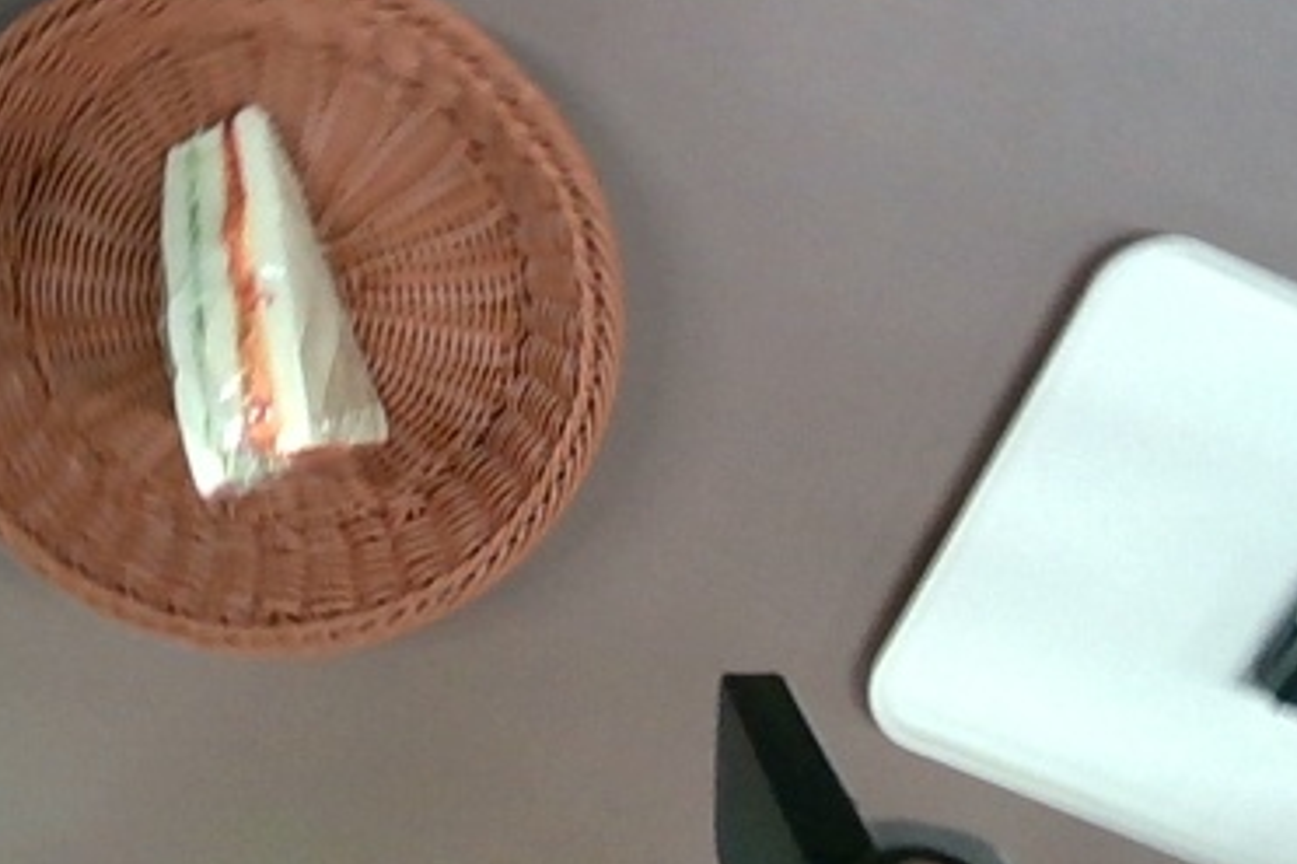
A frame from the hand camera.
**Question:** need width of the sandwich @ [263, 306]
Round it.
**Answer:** 3 inches

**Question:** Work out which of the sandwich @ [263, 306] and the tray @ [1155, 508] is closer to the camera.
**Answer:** the sandwich

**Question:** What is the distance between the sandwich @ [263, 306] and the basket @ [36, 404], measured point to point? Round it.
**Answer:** 6 inches

